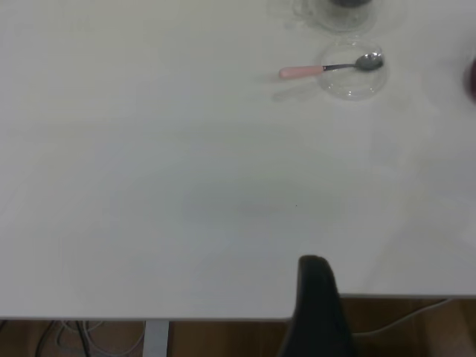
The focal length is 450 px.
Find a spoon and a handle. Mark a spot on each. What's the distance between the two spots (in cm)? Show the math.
Spoon: at (369, 62), depth: about 56.9 cm
Handle: at (290, 72), depth: about 56.6 cm
Gap across the image: about 9.8 cm
Depth gap = 56.9 - 56.6 = 0.3 cm
Straight-line distance = sqrt(gap across the image^2 + depth gap^2) = sqrt(9.8^2 + 0.3^2) = 9.8 cm
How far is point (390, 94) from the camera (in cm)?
55.2
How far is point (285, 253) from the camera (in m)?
0.470
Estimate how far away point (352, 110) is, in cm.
54.4
